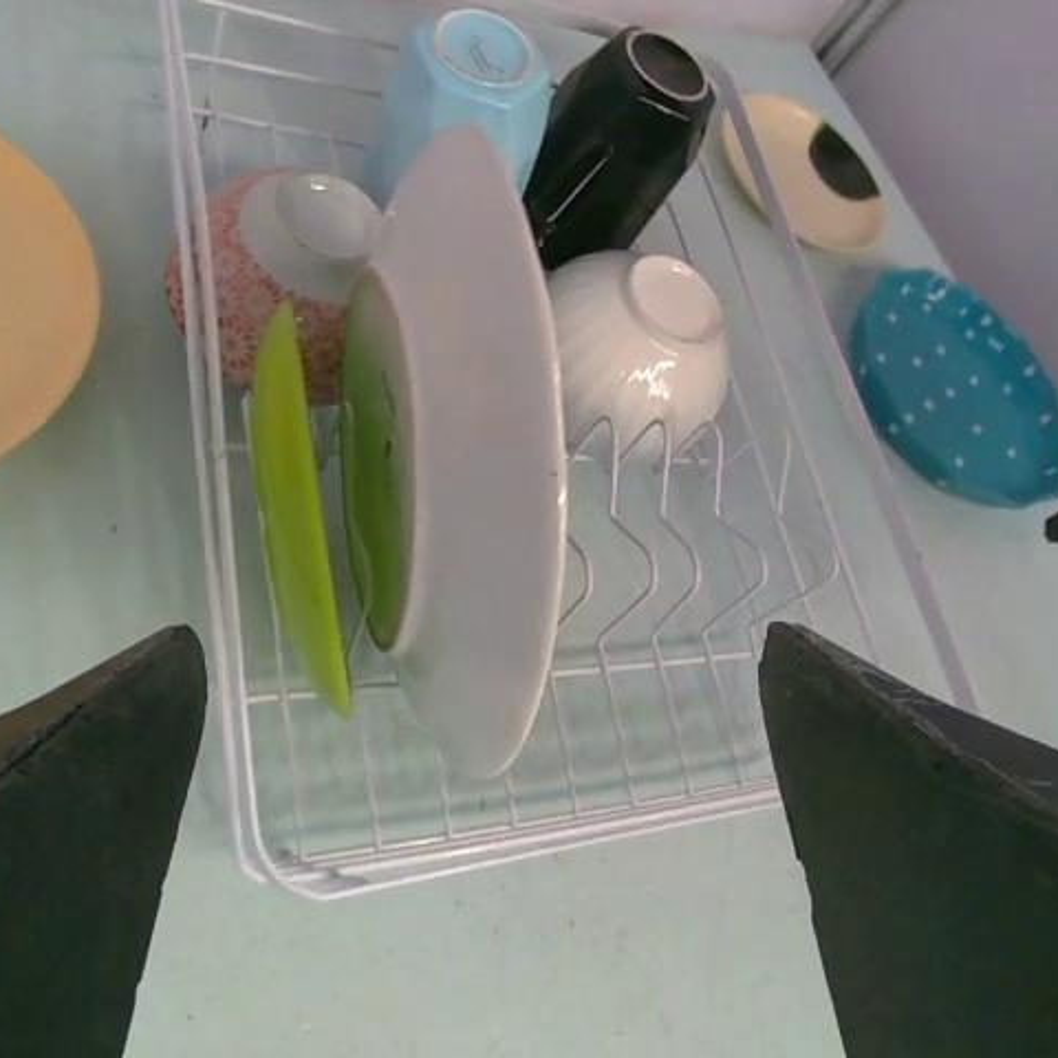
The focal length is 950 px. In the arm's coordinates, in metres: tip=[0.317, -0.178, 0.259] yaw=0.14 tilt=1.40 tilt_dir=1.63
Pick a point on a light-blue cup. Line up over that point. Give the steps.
Light-blue cup: at (470, 78)
Where the gripper would land: (212, 875)
Offset right in the image ≈ 0.042 m
Offset up in the image ≈ 0.303 m
Image right, in the arm's axes = (cos(yaw), sin(yaw)) = (cos(0.14), sin(0.14)) = (0.990, 0.140)
Image up, in the arm's axes = (-sin(yaw), cos(yaw)) = (-0.140, 0.990)
Move = offset right × image right + offset up × image up = 0.042 × (0.990, 0.140) + 0.303 × (-0.140, 0.990) = (-0.001, 0.306) m
New position = tip + move = (0.317, -0.178) + (-0.001, 0.306) = (0.316, 0.128) m
Distance to move = √((-0.001)² + 0.306²) = 0.306 m
Lined up to begin with (within 0.02 m)? 0.306 ≥ 0.02, so no
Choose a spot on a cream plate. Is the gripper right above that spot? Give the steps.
Cream plate: at (450, 435)
Where the gripper would land: (212, 875)
Offset right in the image ≈ 0.022 m
Offset up in the image ≈ 0.091 m
Image right, in the arm's axes = (cos(yaw), sin(yaw)) = (cos(0.14), sin(0.14)) = (0.990, 0.140)
Image up, in the arm's axes = (-sin(yaw), cos(yaw)) = (-0.140, 0.990)
Move = offset right × image right + offset up × image up = 0.022 × (0.990, 0.140) + 0.091 × (-0.140, 0.990) = (0.009, 0.093) m
New position = tip + move = (0.317, -0.178) + (0.009, 0.093) = (0.326, -0.085) m
Distance to move = √(0.009² + 0.093²) = 0.093 m
Lined up (within 0.02 m)? 0.093 ≥ 0.02, so no
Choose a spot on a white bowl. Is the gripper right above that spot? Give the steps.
White bowl: at (640, 325)
Where the gripper would land: (212, 875)
Offset right in the image ≈ 0.149 m
Offset up in the image ≈ 0.244 m
Image right, in the arm's axes = (cos(yaw), sin(yaw)) = (cos(0.14), sin(0.14)) = (0.990, 0.140)
Image up, in the arm's axes = (-sin(yaw), cos(yaw)) = (-0.140, 0.990)
Move = offset right × image right + offset up × image up = 0.149 × (0.990, 0.140) + 0.244 × (-0.140, 0.990) = (0.113, 0.262) m
New position = tip + move = (0.317, -0.178) + (0.113, 0.262) = (0.430, 0.084) m
Distance to move = √(0.113² + 0.262²) = 0.285 m
Lined up (within 0.02 m)? 0.285 ≥ 0.02, so no
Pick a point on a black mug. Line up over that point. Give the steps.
Black mug: at (633, 104)
Where the gripper would land: (212, 875)
Offset right in the image ≈ 0.125 m
Offset up in the image ≈ 0.332 m
Image right, in the arm's axes = (cos(yaw), sin(yaw)) = (cos(0.14), sin(0.14)) = (0.990, 0.140)
Image up, in the arm's axes = (-sin(yaw), cos(yaw)) = (-0.140, 0.990)
Move = offset right × image right + offset up × image up = 0.125 × (0.990, 0.140) + 0.332 × (-0.140, 0.990) = (0.077, 0.346) m
New position = tip + move = (0.317, -0.178) + (0.077, 0.346) = (0.394, 0.168) m
Distance to move = √(0.077² + 0.346²) = 0.354 m
Lined up to begin with (within 0.02 m)? 0.354 ≥ 0.02, so no
